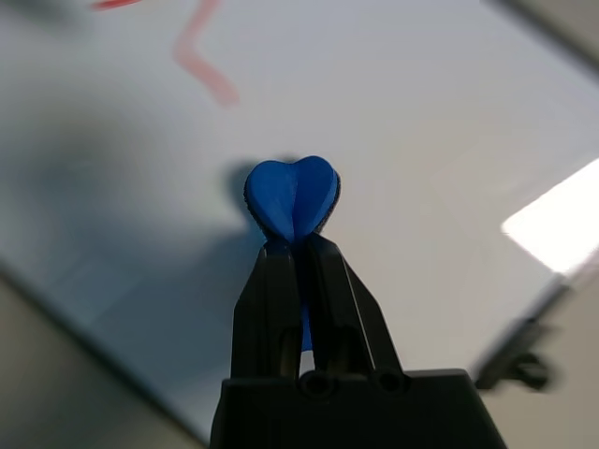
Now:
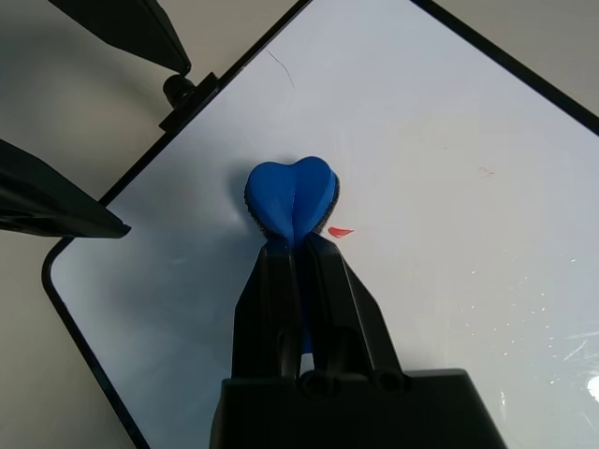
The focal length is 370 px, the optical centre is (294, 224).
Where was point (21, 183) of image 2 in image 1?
moved
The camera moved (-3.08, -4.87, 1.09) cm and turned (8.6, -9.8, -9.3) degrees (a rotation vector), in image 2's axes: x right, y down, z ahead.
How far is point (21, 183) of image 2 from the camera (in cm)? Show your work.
Same point in image 1: it moved, so can't triangulate
Estimated depth ≈ 8.2 cm
